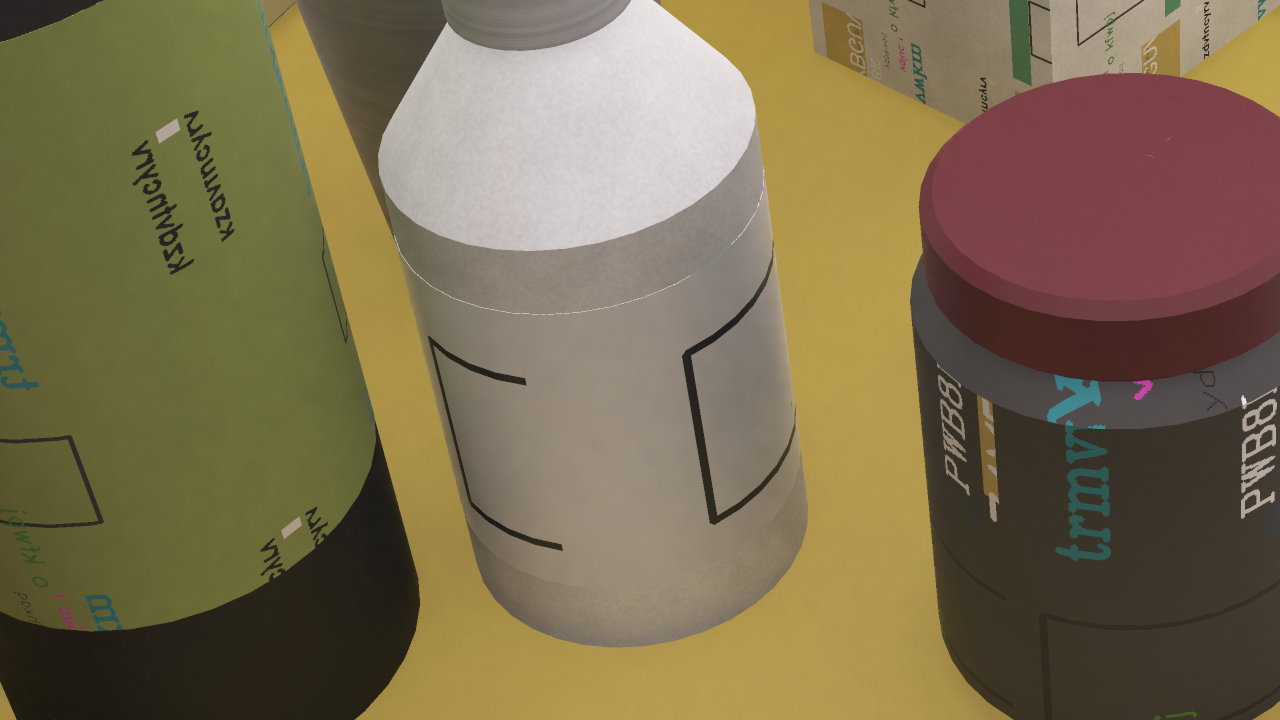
### What's the camera's distance to the jar seen at 1106,399? Answer in a sentence.
The estimated depth of the jar seen at 1106,399 from the camera is 37.4cm.

### What's the camera's distance to the spot at 800,413? Answer in a sentence.
The estimated depth of the spot at 800,413 from the camera is 49.8cm.

### What's the camera's distance to the spot at 399,615? Answer in a sentence.
The estimated depth of the spot at 399,615 from the camera is 45.9cm.

### What's the camera's distance to the spot at 25,207? Answer in a sentence.
The estimated depth of the spot at 25,207 from the camera is 36.7cm.

### What's the camera's distance to the spot at 1132,321? Answer in a sentence.
The estimated depth of the spot at 1132,321 from the camera is 36.3cm.

### What's the camera's distance to the spot at 687,401? Answer in a sentence.
The estimated depth of the spot at 687,401 from the camera is 42.6cm.

### How far apart are the spot at 687,401 and the jar seen at 1106,399 in real space, point to point? Answer in a sentence.
Measured point to point, the spot at 687,401 and the jar seen at 1106,399 are 7.8cm apart.

